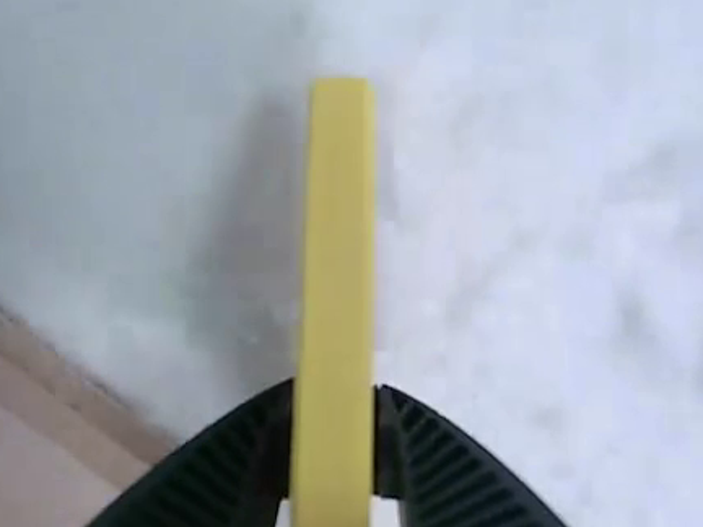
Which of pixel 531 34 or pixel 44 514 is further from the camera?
pixel 44 514

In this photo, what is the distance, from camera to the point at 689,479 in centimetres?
14.6

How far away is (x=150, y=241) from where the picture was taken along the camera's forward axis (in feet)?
0.426

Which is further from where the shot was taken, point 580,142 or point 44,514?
point 44,514

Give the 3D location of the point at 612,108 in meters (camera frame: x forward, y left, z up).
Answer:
(0.116, -0.040, 0.024)

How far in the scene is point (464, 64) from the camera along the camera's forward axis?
0.114 metres

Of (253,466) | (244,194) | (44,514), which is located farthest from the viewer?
(44,514)

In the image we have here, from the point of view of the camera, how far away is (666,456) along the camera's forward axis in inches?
5.65

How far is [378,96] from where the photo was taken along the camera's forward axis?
0.117 m

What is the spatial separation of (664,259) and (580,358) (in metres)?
0.023

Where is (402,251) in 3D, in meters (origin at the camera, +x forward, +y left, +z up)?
(0.128, -0.009, 0.002)

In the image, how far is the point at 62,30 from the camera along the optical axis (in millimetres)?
115

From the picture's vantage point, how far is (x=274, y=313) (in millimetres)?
135

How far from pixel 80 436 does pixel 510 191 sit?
0.311 ft

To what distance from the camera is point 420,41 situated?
4.46 inches

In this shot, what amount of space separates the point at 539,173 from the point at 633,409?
5.1cm

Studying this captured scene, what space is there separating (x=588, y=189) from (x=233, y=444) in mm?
69

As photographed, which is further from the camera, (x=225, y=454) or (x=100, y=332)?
(x=100, y=332)

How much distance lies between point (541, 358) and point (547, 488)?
0.031 m

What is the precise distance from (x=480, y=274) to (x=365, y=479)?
1.83 inches

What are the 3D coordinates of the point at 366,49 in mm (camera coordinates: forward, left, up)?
(114, -2, 33)

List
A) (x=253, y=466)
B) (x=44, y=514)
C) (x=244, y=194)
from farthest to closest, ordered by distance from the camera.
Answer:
(x=44, y=514) → (x=244, y=194) → (x=253, y=466)

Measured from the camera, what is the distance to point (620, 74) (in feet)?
0.374
